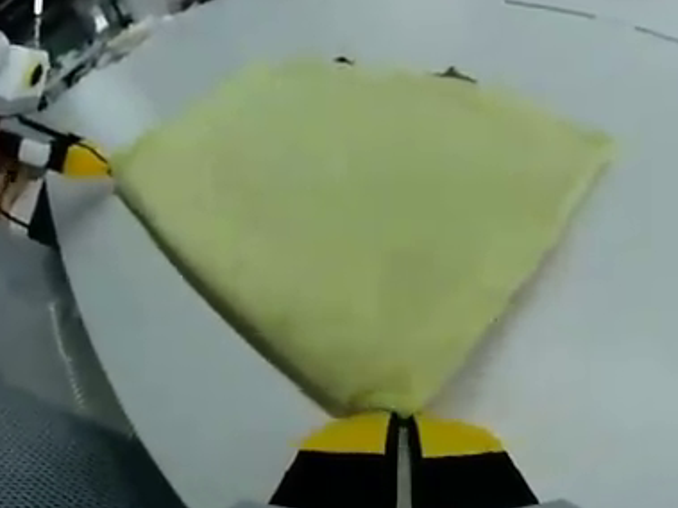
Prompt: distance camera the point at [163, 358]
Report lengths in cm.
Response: ~17.6 cm

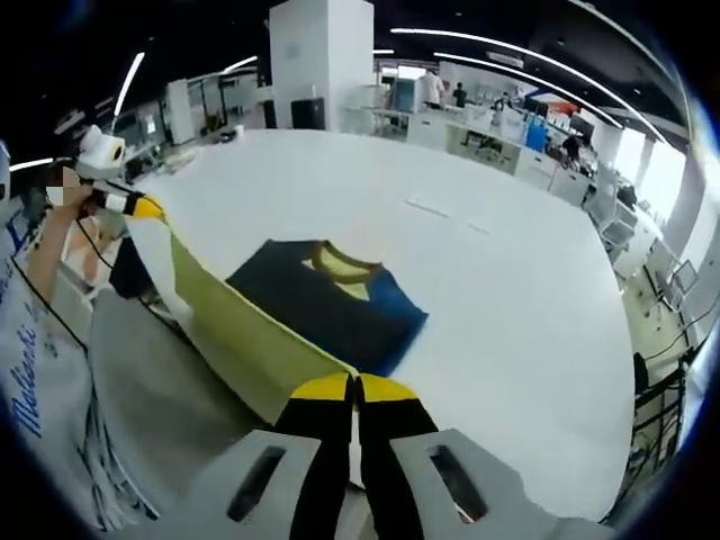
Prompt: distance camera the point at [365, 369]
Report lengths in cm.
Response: ~28.9 cm

